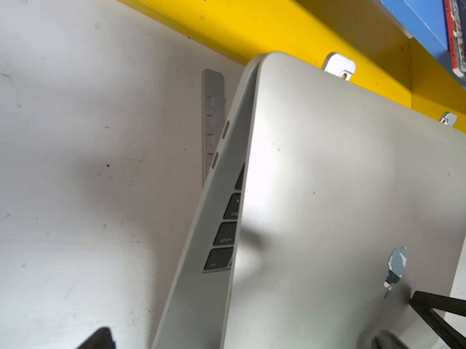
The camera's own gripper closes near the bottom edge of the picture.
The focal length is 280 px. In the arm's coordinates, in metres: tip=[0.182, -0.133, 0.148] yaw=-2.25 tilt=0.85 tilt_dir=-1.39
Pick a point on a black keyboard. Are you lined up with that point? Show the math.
Black keyboard: at (219, 257)
Going straight down, the gripper lands at: (134, 279)
Offset right in the image ≈ 0.030 m
Offset up in the image ≈ 0.018 m
Image right, in the arm's axes = (cos(yaw), sin(yaw)) = (cos(-2.25), sin(-2.25)) = (-0.628, -0.778)
Image up, in the arm's axes = (-sin(yaw), cos(yaw)) = (0.778, -0.628)
Move = offset right * image right + offset up * image up = 0.030 * (-0.628, -0.778) + 0.018 * (0.778, -0.628) = (-0.005, -0.035) m
Target = tip + move = (0.182, -0.133) + (-0.005, -0.035) = (0.177, -0.168) m
Length of the move = sqrt((-0.005)^2 + (-0.035)^2) = 0.035 m
Lined up (within 0.02 m)? 0.035 >= 0.02, so no
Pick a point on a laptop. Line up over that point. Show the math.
Laptop: at (342, 181)
Going straight down, the gripper lands at: (134, 279)
Offset right in the image ≈ 0.064 m
Offset up in the image ≈ 0.058 m
Image right, in the arm's axes = (cos(yaw), sin(yaw)) = (cos(-2.25), sin(-2.25)) = (-0.628, -0.778)
Image up, in the arm's axes = (-sin(yaw), cos(yaw)) = (0.778, -0.628)
Move = offset right * image right + offset up * image up = 0.064 * (-0.628, -0.778) + 0.058 * (0.778, -0.628) = (0.005, -0.086) m
Target = tip + move = (0.182, -0.133) + (0.005, -0.086) = (0.187, -0.219) m
Length of the move = sqrt(0.005^2 + (-0.086)^2) = 0.086 m
Already lined up (within 0.02 m)? 0.086 >= 0.02, so no
